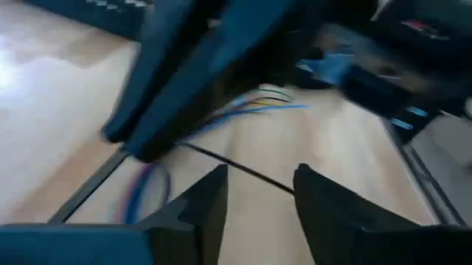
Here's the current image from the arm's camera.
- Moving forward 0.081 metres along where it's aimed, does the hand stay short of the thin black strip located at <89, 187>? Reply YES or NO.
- NO
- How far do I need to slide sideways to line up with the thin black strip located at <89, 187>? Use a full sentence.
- The lateral move that lines the hand up with the thin black strip located at <89, 187> is 0.11 metres to the left.
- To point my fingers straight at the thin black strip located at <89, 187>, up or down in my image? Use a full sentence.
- For the fingers to point right at the thin black strip located at <89, 187>, the wrist-cam view says move down.
